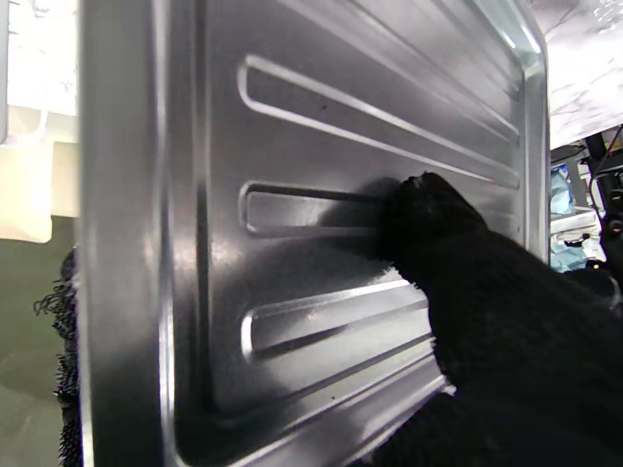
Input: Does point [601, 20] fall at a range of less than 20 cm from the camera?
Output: Nope.
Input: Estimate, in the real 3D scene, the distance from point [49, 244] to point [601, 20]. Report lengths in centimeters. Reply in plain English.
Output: The segment joining point [49, 244] and point [601, 20] has a length of 76.3 cm.
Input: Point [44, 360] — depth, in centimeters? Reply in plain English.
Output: The estimated depth of point [44, 360] from the camera is 45.4 cm.
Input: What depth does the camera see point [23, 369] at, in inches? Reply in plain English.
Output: In camera coordinates, point [23, 369] has a depth of 17.1 in.
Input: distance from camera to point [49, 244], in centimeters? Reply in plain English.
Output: The camera sees point [49, 244] at a depth of 49.6 cm.
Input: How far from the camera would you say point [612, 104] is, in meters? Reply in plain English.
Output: Seen from the camera, point [612, 104] lies at a depth of 0.649 m.
